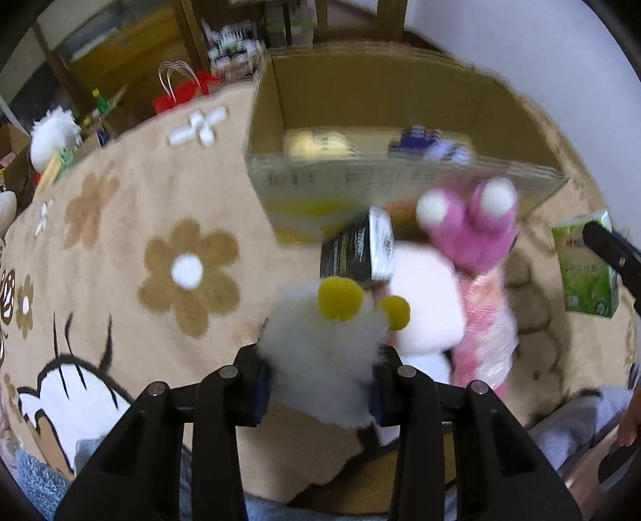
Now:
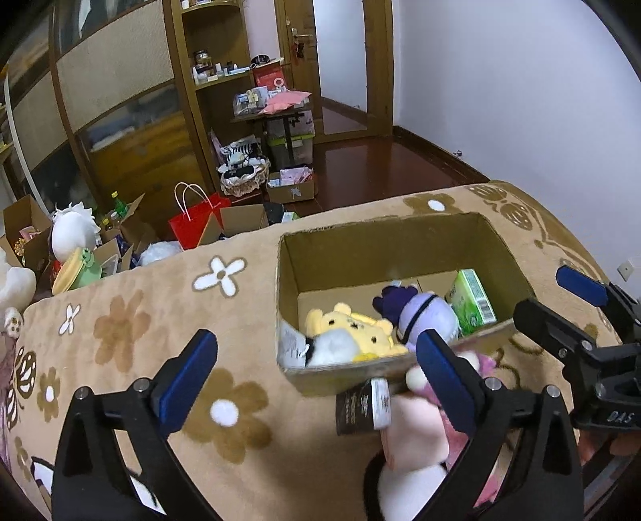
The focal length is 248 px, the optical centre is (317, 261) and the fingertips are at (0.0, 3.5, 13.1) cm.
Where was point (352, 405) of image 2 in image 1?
[342, 249]
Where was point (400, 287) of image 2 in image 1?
[409, 136]
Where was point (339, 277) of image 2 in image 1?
[335, 114]
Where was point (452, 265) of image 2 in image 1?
[464, 127]
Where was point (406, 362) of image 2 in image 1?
[421, 178]
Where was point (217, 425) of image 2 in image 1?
[178, 287]
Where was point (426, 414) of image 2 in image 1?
[440, 266]
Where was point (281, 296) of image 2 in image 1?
[259, 109]
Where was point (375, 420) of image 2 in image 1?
[373, 264]
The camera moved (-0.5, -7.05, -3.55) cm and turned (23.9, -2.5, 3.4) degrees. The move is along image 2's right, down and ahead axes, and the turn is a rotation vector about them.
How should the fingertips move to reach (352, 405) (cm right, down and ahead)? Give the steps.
Match in image 1: (342, 249)
Lens distortion: too large to triangulate
Depth ≈ 19.8 cm
Right of the camera ≈ 3.2 cm
Down from the camera ≈ 13.2 cm
Offset = (right, down, depth) - fingertips = (3.2, 13.2, 19.8) - (0.0, 3.5, 13.1) = (3.2, 9.7, 6.7) cm
Would the fingertips close on that exact spot? no
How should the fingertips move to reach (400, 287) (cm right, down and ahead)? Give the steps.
Match in image 1: (409, 136)
Lens distortion: too large to triangulate
Depth ≈ 29.2 cm
Right of the camera ≈ 10.3 cm
Down from the camera ≈ 3.1 cm
Offset = (right, down, depth) - fingertips = (10.3, 3.1, 29.2) - (0.0, 3.5, 13.1) = (10.3, -0.4, 16.1) cm
Would the fingertips close on that exact spot? no
